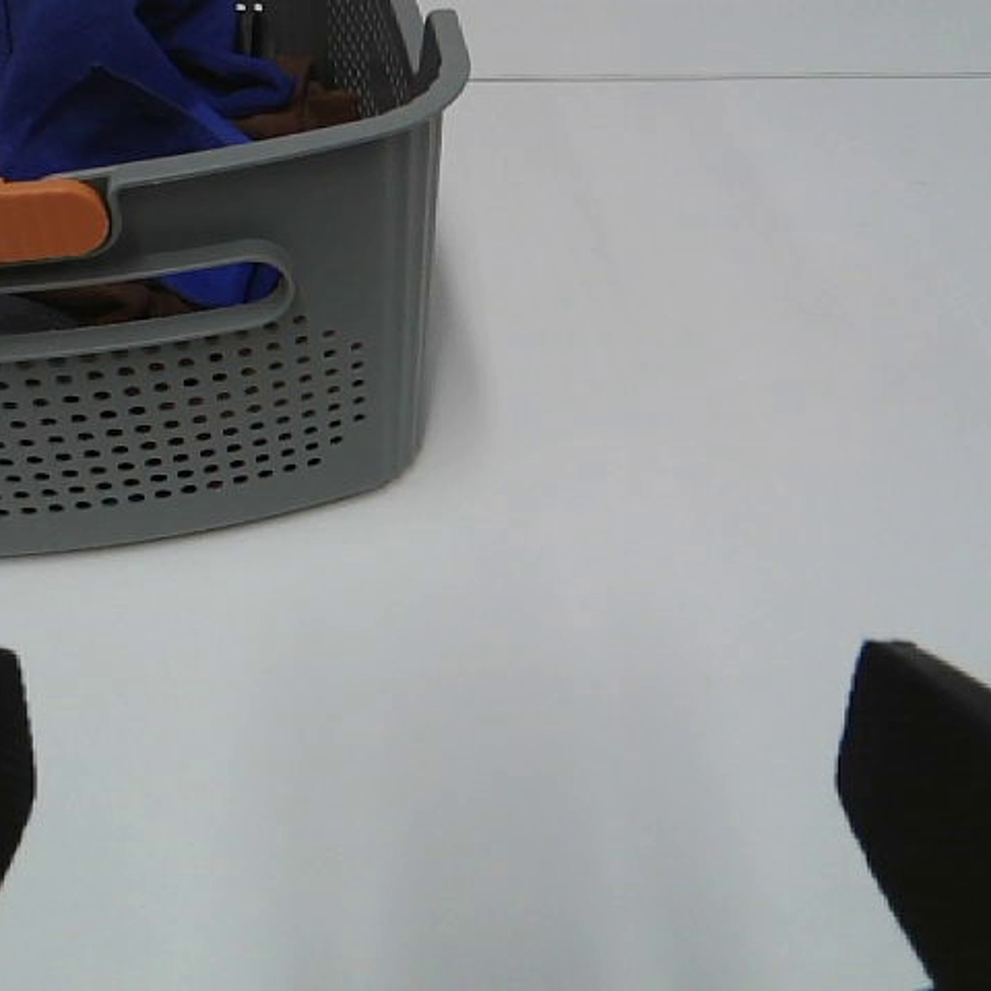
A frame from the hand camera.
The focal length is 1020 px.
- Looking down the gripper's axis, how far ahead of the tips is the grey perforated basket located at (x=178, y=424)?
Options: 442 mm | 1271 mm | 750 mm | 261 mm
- 261 mm
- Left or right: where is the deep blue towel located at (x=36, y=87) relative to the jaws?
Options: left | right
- left
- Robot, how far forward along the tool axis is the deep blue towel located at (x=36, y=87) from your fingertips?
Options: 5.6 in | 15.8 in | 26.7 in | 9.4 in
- 15.8 in
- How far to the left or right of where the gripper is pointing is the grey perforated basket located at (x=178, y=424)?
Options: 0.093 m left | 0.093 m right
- 0.093 m left
